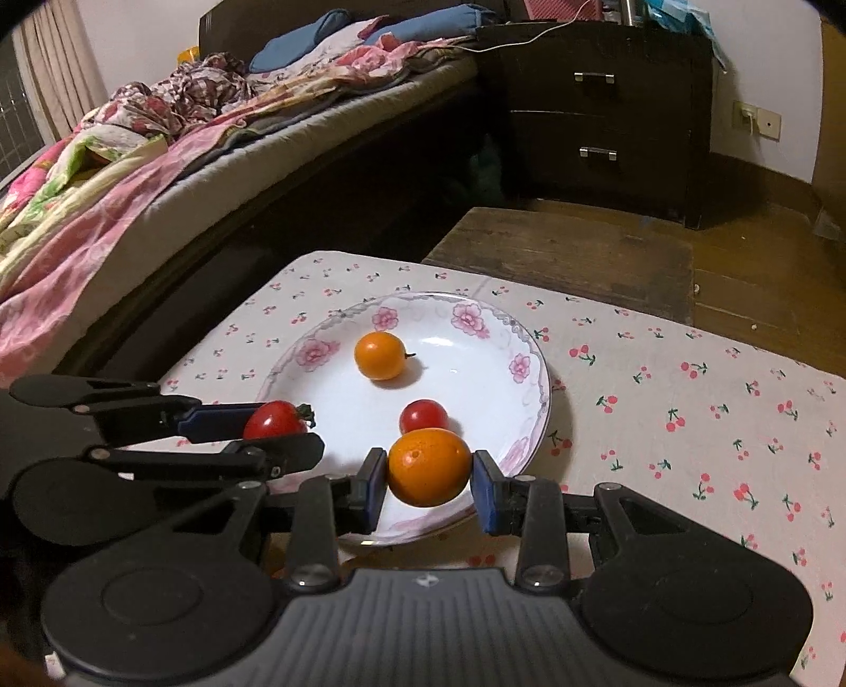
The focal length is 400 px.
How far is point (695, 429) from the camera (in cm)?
20.0
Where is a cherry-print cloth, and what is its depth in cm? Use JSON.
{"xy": [729, 433], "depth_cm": 19.0}
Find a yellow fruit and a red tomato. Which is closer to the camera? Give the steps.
Yellow fruit: at (430, 463), depth ≈ 13.1 cm
Red tomato: at (424, 414), depth ≈ 22.0 cm
Comparison: 13.1 < 22.0
Closer: yellow fruit
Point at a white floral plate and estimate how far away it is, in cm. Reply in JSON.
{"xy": [477, 361], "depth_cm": 26.5}
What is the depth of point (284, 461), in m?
0.16
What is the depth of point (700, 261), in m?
0.71
